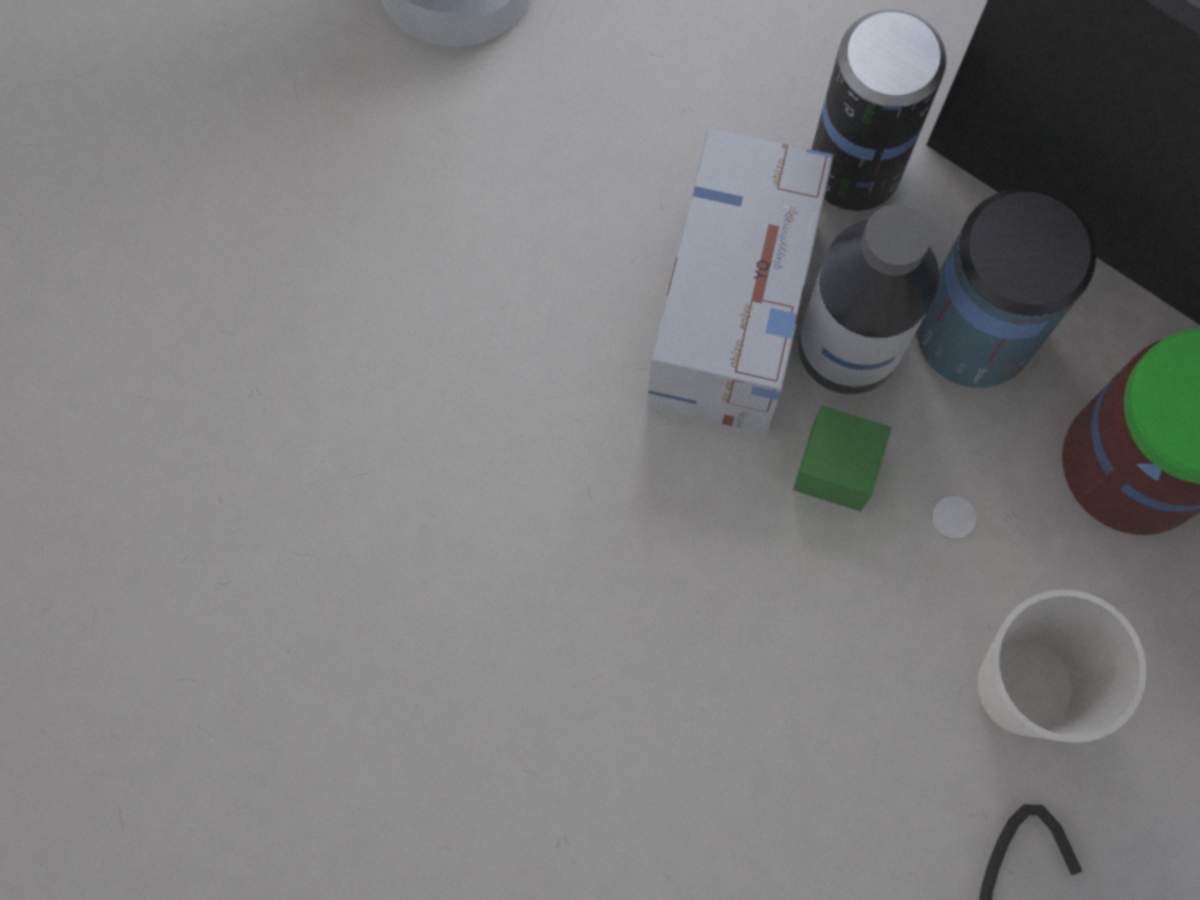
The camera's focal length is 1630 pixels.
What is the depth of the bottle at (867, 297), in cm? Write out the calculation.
True size ≈ 5.4 cm
Endpoints: (819, 273), (919, 323)
Size in pixels = √((919 − 819)² + (323 − 273)²) = 112 px
Distance from the camera = focal length × true size / size in pixels = 1630 × 5.4 / 112 = 78.6 cm
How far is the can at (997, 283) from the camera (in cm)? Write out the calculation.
True size ≈ 6.5 cm
Endpoints: (951, 247), (1054, 328)
Size in pixels = √((1054 − 951)² + (328 − 247)²) = 131 px
Distance from the camera = focal length × true size / size in pixels = 1630 × 6.5 / 131 = 80.9 cm
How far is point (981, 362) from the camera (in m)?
0.847
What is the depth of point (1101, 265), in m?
0.909
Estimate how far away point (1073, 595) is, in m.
0.777
